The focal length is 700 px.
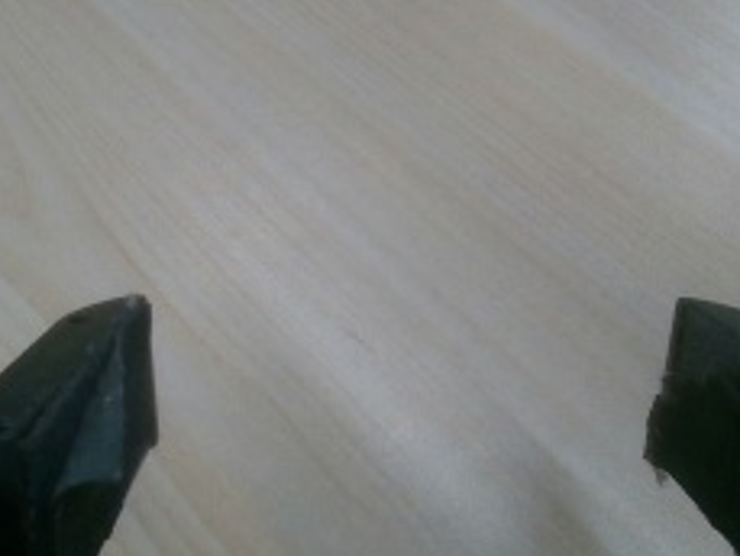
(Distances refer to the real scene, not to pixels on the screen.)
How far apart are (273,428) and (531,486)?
0.049m

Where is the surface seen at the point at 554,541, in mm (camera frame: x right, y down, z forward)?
(33, 47, 126)

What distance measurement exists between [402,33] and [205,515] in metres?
0.127

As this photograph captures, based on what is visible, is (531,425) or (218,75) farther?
(218,75)

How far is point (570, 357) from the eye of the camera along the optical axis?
143 millimetres

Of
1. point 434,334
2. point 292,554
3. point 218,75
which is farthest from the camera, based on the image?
point 218,75

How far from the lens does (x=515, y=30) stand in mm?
186

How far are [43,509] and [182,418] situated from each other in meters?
0.068

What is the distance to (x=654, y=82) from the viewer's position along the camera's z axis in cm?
18.0

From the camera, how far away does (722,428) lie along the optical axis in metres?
0.086

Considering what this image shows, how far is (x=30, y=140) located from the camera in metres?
0.162

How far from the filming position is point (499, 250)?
6.06 inches

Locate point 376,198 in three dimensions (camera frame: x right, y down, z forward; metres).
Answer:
(0.001, -0.018, 0.159)

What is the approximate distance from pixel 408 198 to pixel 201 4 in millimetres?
81

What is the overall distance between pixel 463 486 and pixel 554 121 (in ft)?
0.300

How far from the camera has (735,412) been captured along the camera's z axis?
0.083m

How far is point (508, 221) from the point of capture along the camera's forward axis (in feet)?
0.517

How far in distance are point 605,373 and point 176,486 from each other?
0.283 ft

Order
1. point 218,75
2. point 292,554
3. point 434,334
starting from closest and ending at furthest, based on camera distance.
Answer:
point 292,554, point 434,334, point 218,75

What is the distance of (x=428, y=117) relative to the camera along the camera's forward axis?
17.1 centimetres

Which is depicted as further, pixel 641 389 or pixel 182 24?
pixel 182 24

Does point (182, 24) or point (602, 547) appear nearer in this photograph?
point (602, 547)

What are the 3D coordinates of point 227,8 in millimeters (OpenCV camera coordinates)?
(-38, -72, 186)
